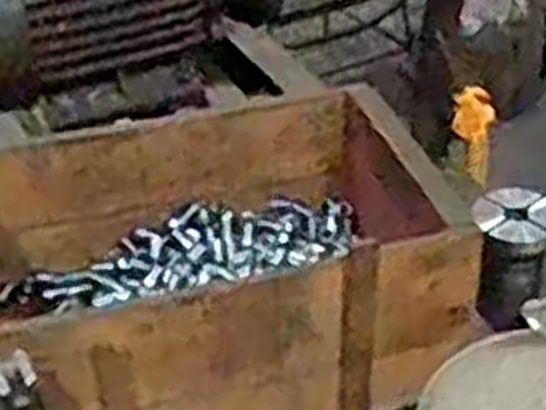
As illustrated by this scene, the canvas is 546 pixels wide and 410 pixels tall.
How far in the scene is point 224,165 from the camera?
0.940 metres

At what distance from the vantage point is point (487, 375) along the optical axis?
26.46 inches

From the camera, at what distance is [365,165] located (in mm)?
971

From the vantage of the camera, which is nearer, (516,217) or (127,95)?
(516,217)

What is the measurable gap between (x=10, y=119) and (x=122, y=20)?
14.3cm

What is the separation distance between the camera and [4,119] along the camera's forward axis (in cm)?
108.3

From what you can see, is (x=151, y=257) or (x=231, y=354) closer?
(x=231, y=354)

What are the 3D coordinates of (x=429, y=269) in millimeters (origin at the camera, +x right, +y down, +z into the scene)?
(107, 44, 766)

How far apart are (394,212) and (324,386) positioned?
225mm

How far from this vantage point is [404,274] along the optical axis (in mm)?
764

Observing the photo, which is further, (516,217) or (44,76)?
(44,76)

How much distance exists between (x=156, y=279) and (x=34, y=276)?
0.109 m

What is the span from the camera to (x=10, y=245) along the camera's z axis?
3.021 ft

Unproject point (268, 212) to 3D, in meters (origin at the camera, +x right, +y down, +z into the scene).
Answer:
(-0.004, 0.006, 0.953)

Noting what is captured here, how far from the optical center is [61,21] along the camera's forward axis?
1042 millimetres

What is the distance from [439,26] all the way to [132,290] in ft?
6.372

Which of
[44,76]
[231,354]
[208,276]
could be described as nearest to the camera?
[231,354]

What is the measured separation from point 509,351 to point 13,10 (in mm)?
572

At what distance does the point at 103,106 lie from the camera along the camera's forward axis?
3.599 ft

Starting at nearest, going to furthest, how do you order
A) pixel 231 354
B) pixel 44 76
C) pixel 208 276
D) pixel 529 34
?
1. pixel 231 354
2. pixel 208 276
3. pixel 44 76
4. pixel 529 34

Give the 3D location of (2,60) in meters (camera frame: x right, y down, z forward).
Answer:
(-0.250, -0.134, 1.049)

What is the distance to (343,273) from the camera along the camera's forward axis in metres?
0.761

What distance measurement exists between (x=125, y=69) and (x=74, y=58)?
0.053 m
